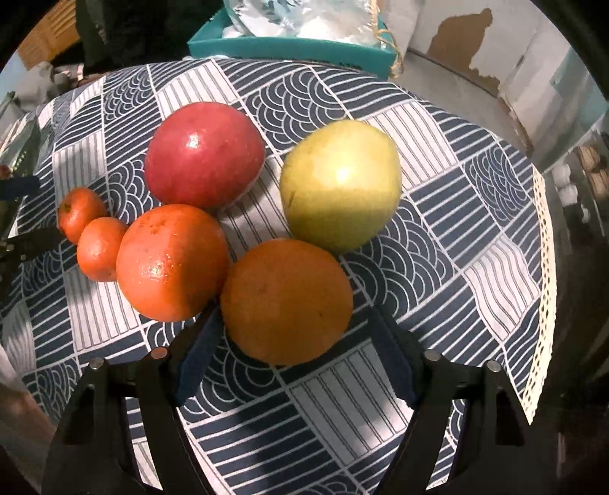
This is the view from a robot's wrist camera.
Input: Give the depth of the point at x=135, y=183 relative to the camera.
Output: around 6.4 in
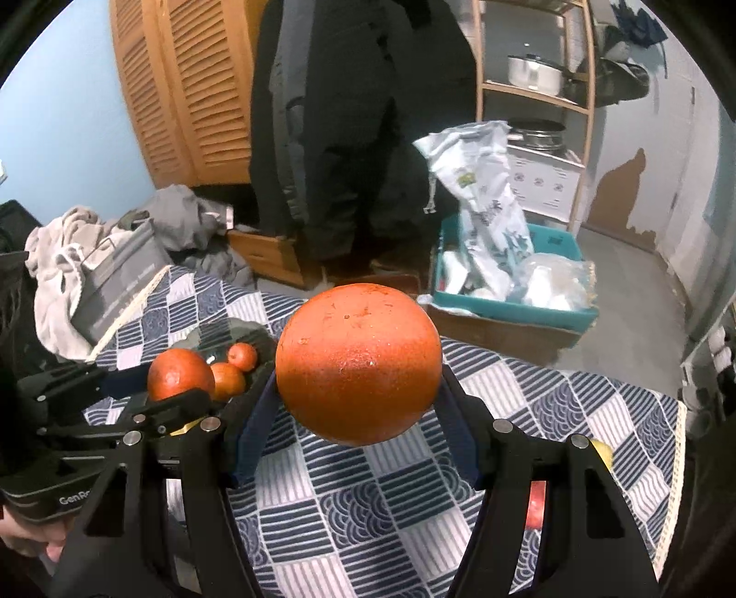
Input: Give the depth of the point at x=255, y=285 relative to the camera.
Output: around 42.1 in
